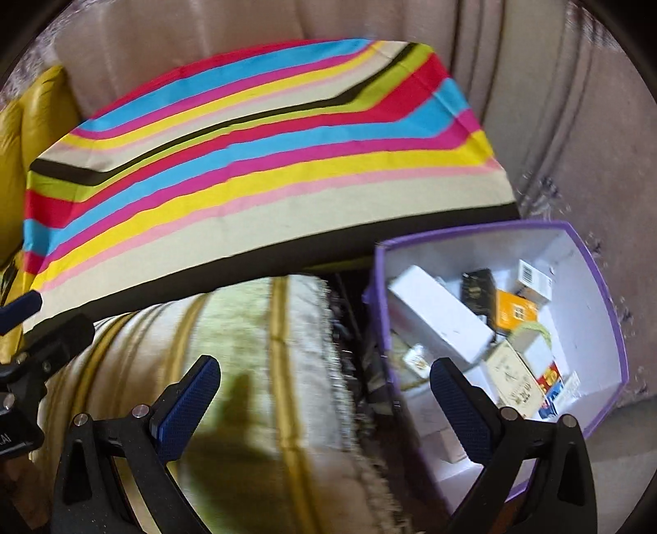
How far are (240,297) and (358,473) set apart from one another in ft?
0.501

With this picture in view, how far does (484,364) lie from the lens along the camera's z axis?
0.189 metres

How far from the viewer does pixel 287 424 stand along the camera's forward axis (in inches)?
4.69

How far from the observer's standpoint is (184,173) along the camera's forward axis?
311 mm

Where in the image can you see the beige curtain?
[575,144]

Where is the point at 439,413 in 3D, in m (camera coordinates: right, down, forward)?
(0.107, 0.118, 0.194)

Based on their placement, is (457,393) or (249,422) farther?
(249,422)

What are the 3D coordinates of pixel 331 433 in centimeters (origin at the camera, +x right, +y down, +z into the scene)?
(0.4, 8.4, 12.6)

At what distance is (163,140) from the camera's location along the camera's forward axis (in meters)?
0.408

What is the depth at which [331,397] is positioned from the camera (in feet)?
0.483

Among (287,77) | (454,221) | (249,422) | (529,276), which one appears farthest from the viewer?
(287,77)

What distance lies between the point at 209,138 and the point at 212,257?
0.303 m

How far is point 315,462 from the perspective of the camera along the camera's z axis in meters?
0.105

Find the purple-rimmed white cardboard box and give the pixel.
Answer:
(595, 287)

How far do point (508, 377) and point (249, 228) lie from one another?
1.000 feet

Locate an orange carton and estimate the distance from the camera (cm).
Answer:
[515,310], 25.2 cm

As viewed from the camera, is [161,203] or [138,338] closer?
[138,338]

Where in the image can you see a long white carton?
(439, 316)

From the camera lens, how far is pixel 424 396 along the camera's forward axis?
0.688 ft

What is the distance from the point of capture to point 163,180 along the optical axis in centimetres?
30.9

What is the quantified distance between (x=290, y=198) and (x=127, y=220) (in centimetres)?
24.1

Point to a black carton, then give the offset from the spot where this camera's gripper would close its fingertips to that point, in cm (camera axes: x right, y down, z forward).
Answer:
[478, 287], offset (17.8, -3.3, 12.7)
